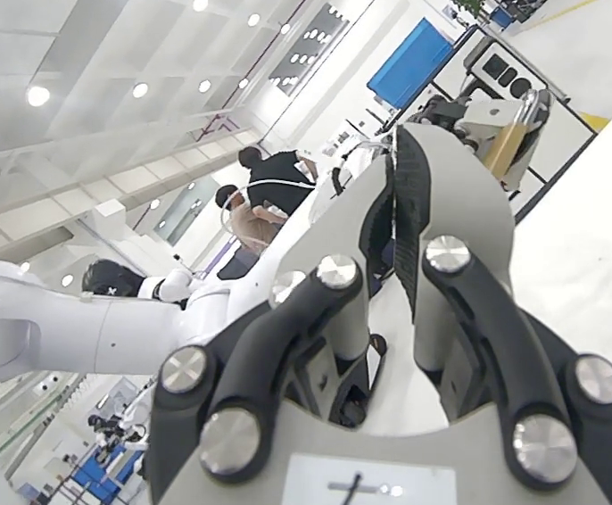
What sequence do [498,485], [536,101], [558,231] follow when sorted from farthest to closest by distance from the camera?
[558,231], [536,101], [498,485]

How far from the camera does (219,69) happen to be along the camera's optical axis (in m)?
5.81

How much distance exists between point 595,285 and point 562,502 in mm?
402

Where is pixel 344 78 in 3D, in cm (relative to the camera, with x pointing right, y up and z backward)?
(50.0, 233.0, -539.1)

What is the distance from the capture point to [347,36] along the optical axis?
17.307 ft

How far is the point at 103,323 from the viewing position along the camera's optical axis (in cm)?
57.9

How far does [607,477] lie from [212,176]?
6457mm

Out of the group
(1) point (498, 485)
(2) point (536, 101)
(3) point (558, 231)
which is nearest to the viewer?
(1) point (498, 485)

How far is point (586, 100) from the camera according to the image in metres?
2.31

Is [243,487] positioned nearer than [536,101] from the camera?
Yes

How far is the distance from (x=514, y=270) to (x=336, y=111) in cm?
534.3

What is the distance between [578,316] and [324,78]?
5.62m

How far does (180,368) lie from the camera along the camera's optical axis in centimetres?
8.2

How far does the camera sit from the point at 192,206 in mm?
6370

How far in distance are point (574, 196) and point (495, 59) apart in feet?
0.92

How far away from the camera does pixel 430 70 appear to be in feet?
6.28

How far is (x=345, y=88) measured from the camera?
213.94 inches

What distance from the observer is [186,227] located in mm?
6432

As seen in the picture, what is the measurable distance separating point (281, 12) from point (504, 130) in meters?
6.40

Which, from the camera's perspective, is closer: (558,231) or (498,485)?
(498,485)

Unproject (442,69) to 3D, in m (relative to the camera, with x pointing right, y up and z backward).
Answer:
(0.653, 0.871, -1.863)
